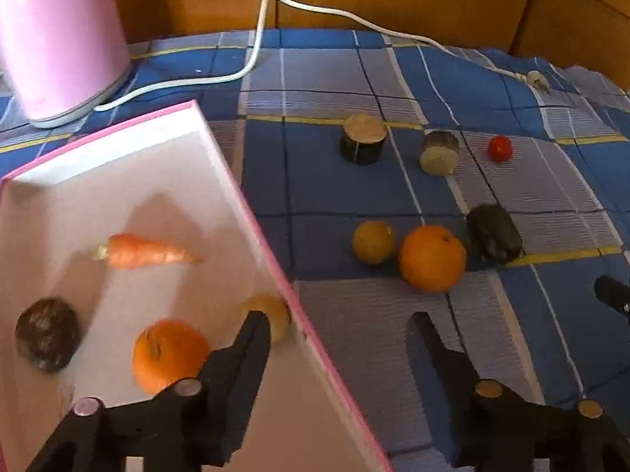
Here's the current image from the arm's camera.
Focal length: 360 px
1. Determine the physical width of the orange located at 433,257. Answer in centimeters.
4.1 cm
2. Tell which is farther away: the dark round fruit located at 49,327 or the pink kettle.
The pink kettle
3. So how far away from us is the orange located at 433,257 in this picture? Answer in centimeters.
19.5 cm
